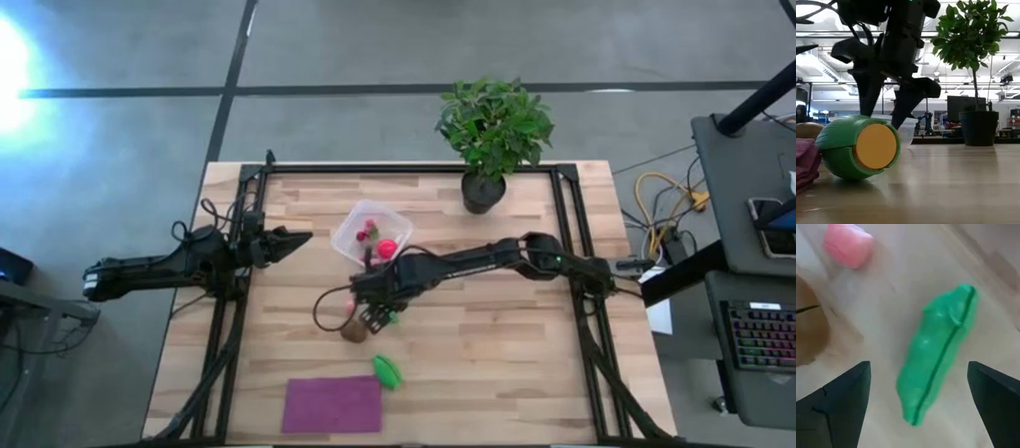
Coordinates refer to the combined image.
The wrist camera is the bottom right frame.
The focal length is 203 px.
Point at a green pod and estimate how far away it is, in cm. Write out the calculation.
Pixel: (937, 362)
Opposite edges: (901, 407), (965, 284)
Size in pixels = √((965 - 901)² + (407 - 284)²) = 139 px
True size ≈ 8.9 cm
Distance = focal length · true size / size in pixels = 203 · 8.9 / 139 = 13.0 cm
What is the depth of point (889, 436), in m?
0.17
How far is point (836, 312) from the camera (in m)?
0.16
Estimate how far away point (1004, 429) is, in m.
0.08
